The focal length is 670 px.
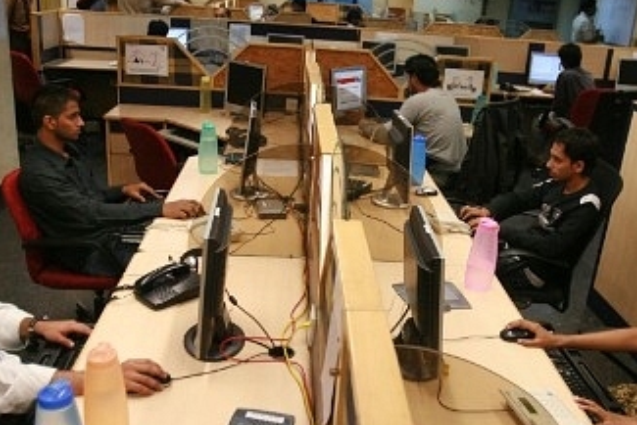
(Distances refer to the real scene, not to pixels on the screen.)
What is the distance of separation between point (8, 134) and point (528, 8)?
11.6m

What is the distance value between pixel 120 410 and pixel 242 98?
3527 mm

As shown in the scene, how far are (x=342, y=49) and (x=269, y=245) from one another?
268 cm

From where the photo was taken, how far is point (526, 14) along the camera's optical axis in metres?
13.9

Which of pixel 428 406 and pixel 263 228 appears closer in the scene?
pixel 428 406

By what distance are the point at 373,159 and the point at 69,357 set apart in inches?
77.9

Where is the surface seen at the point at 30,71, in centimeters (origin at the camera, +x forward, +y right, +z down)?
(584, -246, -120)

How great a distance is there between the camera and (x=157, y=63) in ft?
16.4

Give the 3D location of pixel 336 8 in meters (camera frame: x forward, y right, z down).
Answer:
(9.66, 0.26, -2.91)

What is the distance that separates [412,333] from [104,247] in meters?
1.59

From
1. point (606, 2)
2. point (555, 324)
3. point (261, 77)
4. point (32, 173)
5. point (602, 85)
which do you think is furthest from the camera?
point (606, 2)

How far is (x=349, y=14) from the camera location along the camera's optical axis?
29.3ft

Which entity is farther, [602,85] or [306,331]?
[602,85]

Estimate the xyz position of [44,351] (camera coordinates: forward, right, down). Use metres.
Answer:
(2.08, -0.84, 0.43)

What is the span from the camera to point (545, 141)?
5.77m

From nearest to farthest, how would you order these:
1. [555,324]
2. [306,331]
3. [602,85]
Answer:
[306,331] < [555,324] < [602,85]

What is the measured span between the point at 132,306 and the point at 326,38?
541 cm

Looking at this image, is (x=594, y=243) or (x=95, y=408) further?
(x=594, y=243)

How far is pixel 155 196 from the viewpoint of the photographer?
3455 mm

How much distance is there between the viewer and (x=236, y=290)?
2.21 meters

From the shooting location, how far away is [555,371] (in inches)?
73.2

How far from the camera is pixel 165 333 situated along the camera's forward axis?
192cm

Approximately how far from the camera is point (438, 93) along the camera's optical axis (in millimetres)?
4089
